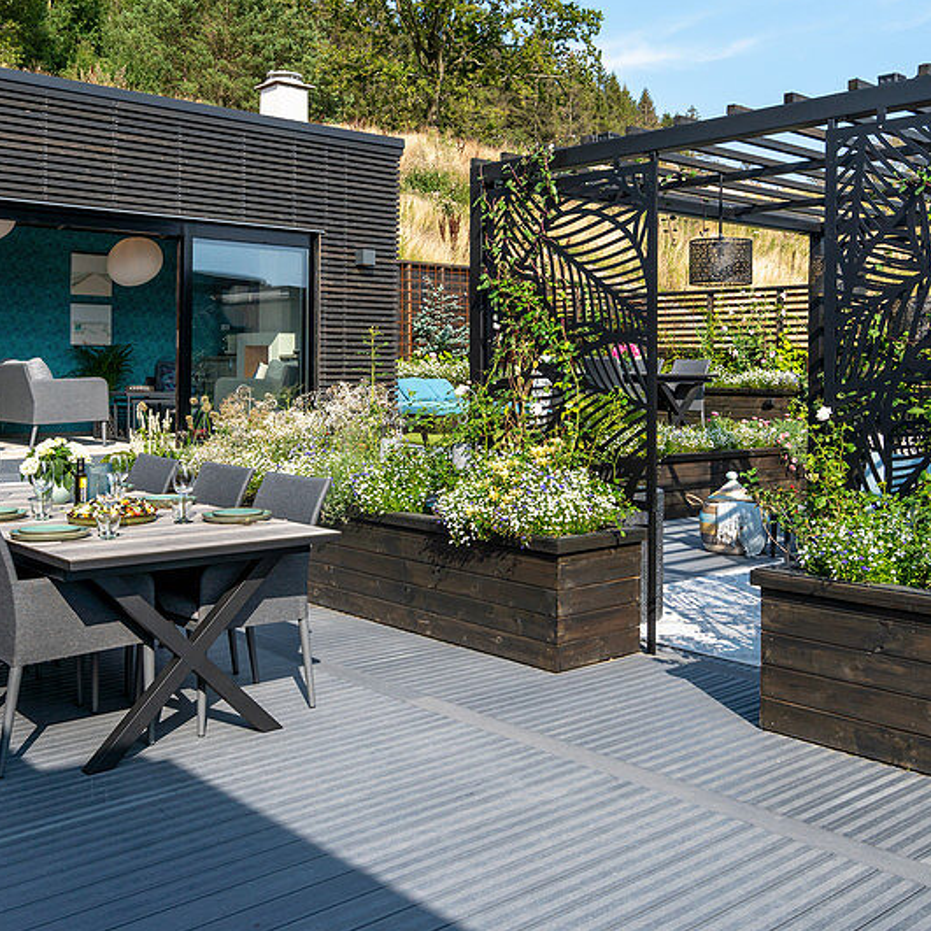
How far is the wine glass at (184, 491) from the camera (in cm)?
431.2
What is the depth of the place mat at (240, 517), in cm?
430.5
